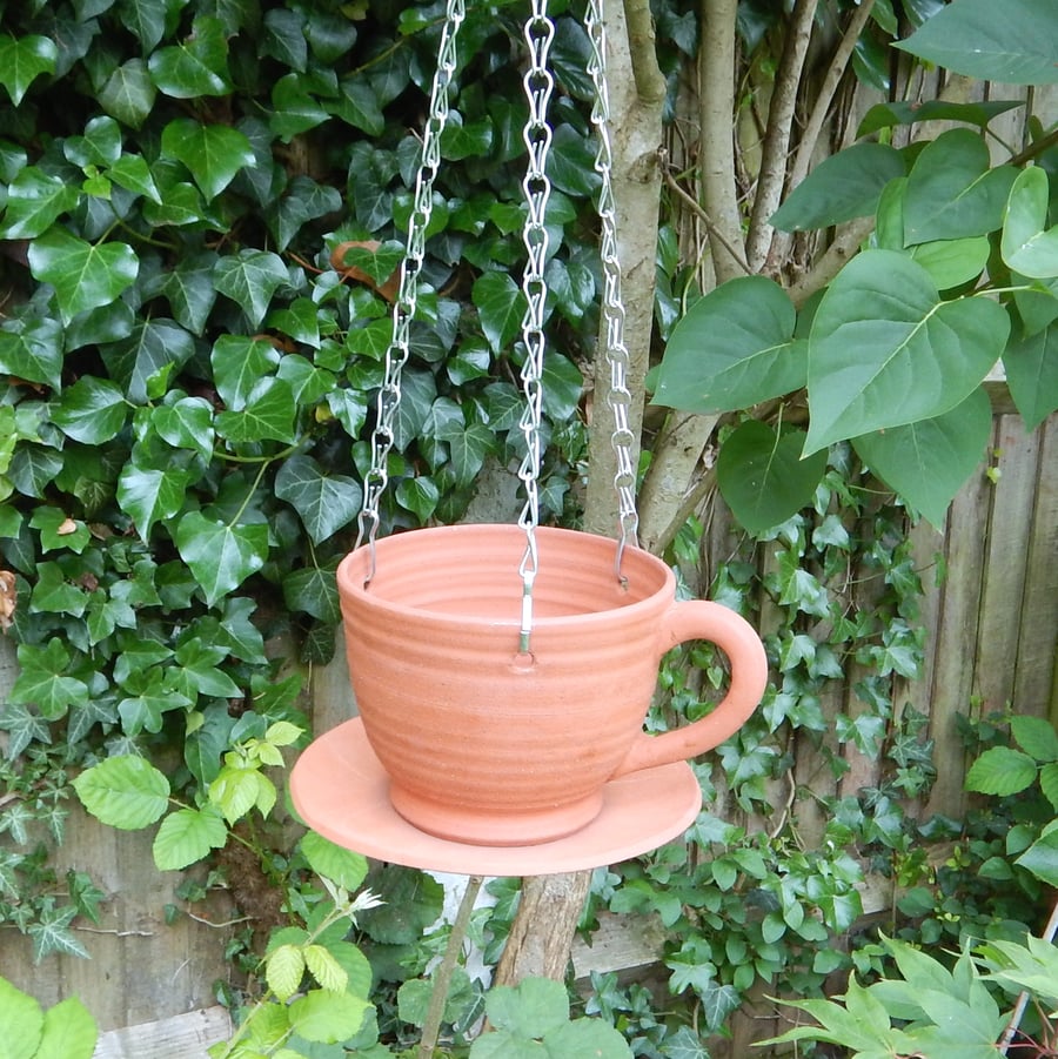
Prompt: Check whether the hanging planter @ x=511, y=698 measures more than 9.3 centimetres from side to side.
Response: yes

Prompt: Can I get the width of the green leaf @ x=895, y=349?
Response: 9.9 centimetres

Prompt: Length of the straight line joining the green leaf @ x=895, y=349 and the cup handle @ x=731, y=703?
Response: 19.2 centimetres

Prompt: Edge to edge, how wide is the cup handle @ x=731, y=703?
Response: 5.2 centimetres

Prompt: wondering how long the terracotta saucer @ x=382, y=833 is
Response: 19.1 centimetres

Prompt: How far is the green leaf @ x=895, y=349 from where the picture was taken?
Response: 78.9 centimetres

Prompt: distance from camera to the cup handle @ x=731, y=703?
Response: 77.6 centimetres

